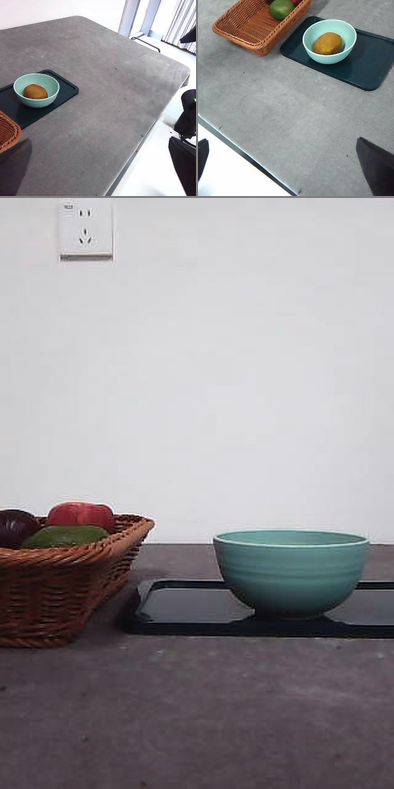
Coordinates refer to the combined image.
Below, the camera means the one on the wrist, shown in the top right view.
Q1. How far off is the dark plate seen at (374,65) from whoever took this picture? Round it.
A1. Approximately 47 cm.

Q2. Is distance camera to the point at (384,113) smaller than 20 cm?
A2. nope

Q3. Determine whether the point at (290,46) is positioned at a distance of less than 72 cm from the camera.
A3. yep

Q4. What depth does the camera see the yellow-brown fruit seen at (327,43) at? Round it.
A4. Somewhere near 46 cm.

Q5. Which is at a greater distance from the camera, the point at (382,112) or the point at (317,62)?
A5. The farther one is the point at (317,62).

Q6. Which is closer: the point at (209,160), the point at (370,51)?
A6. The point at (209,160) is the nearer one.

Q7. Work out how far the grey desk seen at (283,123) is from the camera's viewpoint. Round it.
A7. It's about 43 cm away.

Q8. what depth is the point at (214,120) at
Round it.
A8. It's 45 cm away.

